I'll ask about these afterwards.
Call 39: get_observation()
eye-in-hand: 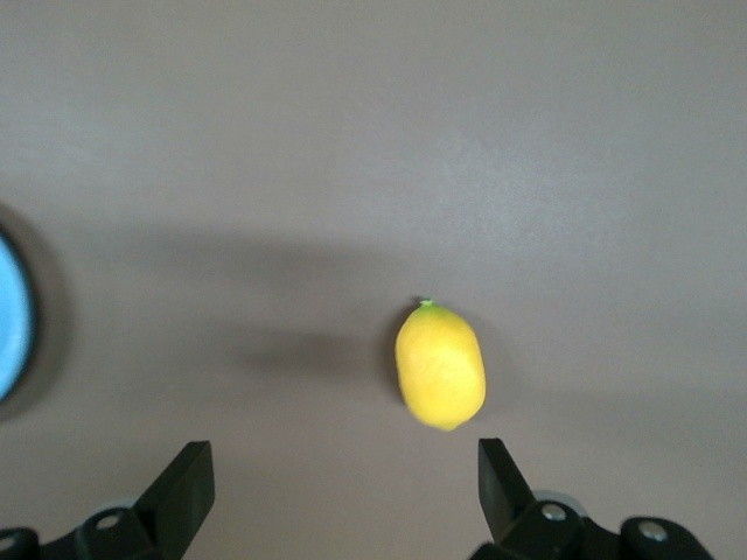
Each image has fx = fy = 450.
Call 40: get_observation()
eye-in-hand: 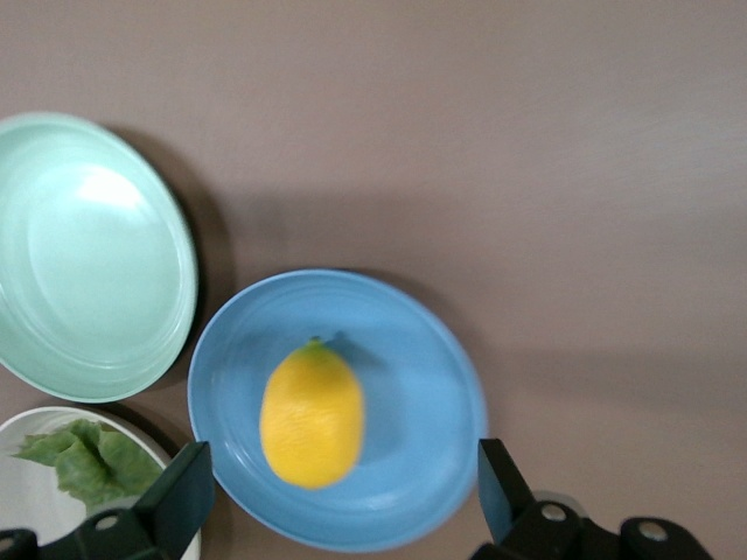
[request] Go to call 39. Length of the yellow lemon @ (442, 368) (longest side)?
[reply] Roughly 8.8cm at its longest.
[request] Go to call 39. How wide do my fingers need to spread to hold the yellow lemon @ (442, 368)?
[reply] I'd estimate 5.6cm.
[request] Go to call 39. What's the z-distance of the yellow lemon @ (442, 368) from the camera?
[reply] Depth: 28.4cm.
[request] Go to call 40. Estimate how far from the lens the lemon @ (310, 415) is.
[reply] 25.7cm or so.
